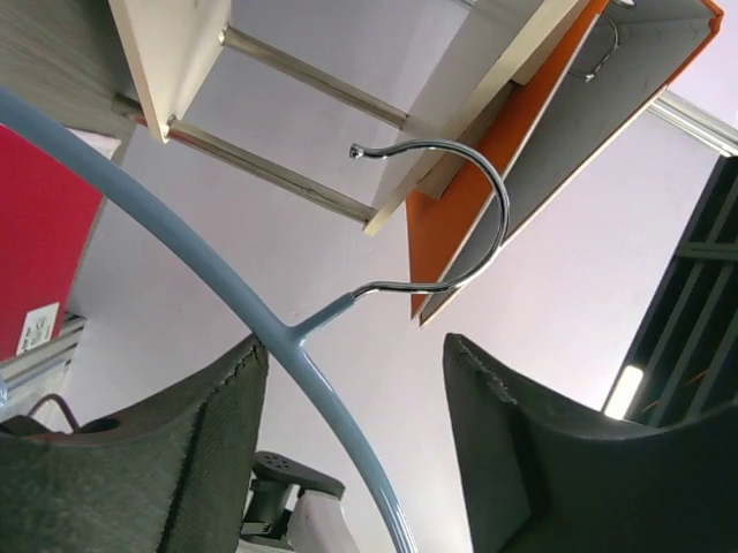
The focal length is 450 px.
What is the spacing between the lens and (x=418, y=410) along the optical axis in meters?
0.811

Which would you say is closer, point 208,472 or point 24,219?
point 208,472

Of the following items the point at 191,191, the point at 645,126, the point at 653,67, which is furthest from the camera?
the point at 645,126

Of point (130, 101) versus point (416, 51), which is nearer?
point (130, 101)

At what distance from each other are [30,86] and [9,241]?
0.145 metres

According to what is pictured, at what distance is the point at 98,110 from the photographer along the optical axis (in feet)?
1.644

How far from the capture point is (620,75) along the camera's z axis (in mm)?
343

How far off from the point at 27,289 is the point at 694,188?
1.052 meters

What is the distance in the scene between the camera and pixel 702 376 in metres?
1.788

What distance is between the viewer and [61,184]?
475mm

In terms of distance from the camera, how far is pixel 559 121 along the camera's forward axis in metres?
0.385

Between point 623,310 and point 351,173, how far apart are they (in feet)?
1.857

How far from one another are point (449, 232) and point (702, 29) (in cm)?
21.0

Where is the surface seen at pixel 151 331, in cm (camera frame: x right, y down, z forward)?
(-35.8, 8.6, 73.7)

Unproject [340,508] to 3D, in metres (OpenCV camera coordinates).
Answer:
(-0.036, 0.282, 0.551)

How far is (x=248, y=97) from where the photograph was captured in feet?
2.317

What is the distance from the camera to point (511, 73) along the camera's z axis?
0.300 metres

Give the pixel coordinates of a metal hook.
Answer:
(503, 205)
